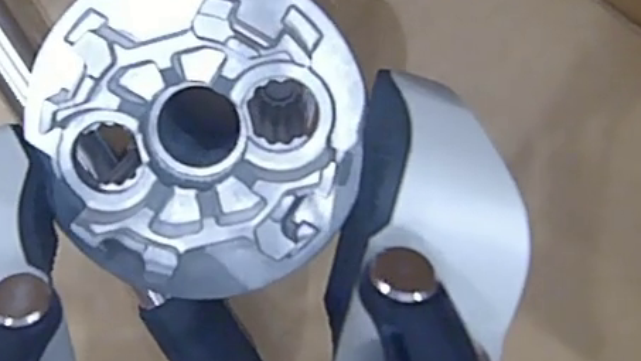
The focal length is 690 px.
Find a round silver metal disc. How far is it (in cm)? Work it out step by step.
Position in the image: (195, 104)
Endpoints: (23, 126), (361, 126)
Size in the image = 361 - 23 = 338 px
True size: about 5.3 cm
Distance = focal length * true size / size in the image = 690 * 5.3 / 338 = 10.8 cm
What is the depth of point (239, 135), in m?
0.10
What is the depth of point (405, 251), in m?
0.09
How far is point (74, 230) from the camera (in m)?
0.11
